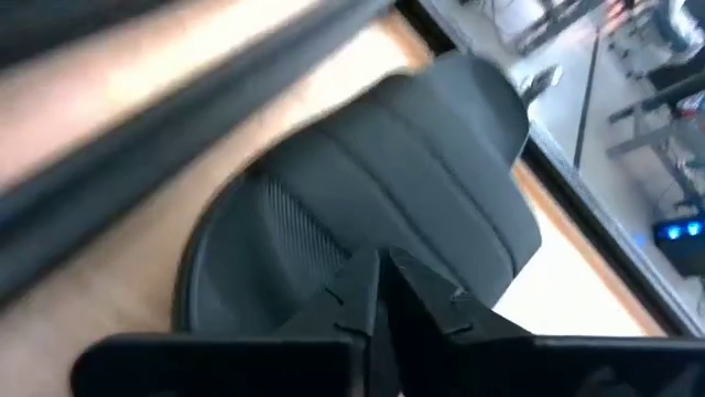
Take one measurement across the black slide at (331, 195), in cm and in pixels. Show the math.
Physical size ≈ 11.9 cm
Edges: (205, 211), (509, 175)
Apparent size = √((509 - 205)² + (211 - 175)²) = 306 px
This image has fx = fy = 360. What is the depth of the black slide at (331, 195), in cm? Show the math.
Distance from the camera = focal length × physical size / apparent size = 360 × 11.9 / 306 = 14.0 cm
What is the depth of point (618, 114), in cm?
324.1
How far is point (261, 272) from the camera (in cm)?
11.3
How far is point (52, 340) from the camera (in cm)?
9.7
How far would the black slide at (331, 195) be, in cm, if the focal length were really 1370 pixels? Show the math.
Distance from the camera = focal length × physical size / apparent size = 1370 × 11.9 / 306 = 53.3 cm
